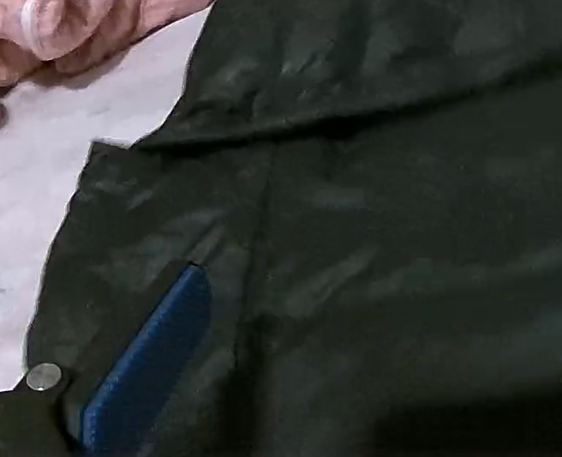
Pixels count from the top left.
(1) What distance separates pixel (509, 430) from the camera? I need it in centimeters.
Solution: ~11 cm.
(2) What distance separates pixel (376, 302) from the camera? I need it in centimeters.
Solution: ~14 cm.
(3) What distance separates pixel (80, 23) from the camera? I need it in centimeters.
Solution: ~51 cm.
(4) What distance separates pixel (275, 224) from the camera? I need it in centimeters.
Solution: ~18 cm.
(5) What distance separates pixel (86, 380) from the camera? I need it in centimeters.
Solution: ~8 cm.
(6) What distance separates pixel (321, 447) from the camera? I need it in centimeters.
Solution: ~12 cm.
